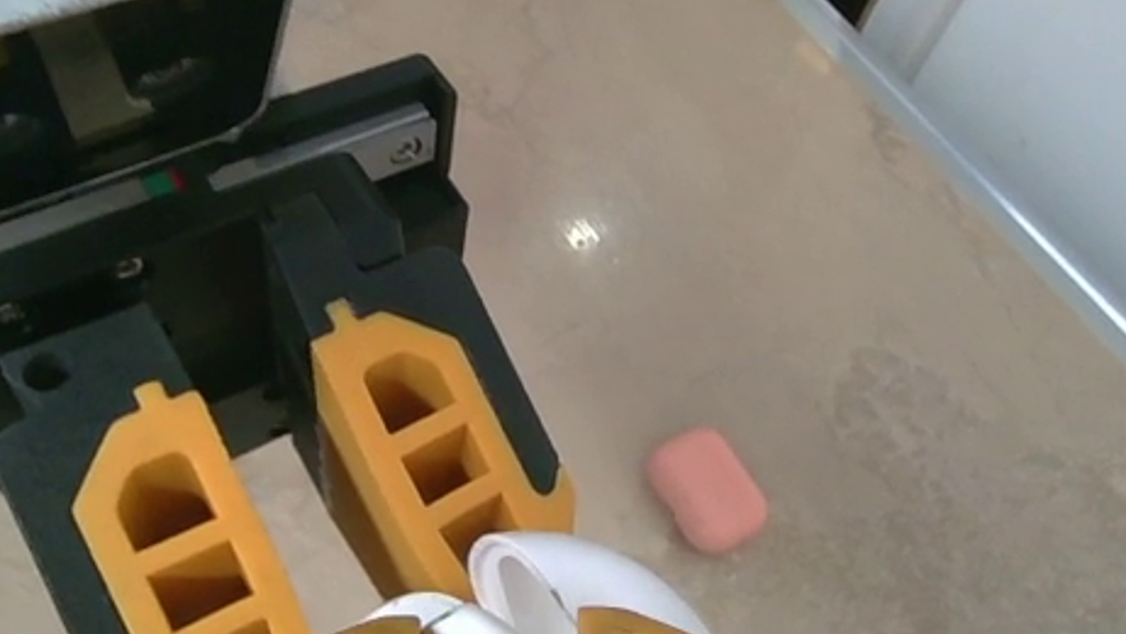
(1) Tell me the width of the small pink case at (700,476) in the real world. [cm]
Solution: 4.3 centimetres.
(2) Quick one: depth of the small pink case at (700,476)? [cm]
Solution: 47.2 centimetres.
